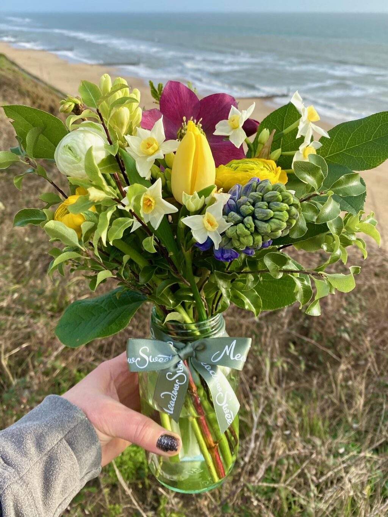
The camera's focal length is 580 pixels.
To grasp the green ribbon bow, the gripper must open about 4 inches.
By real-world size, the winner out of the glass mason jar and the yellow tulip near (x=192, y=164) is the glass mason jar.
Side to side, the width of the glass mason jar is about 3 inches.
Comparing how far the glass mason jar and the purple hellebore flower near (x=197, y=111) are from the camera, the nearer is the purple hellebore flower.
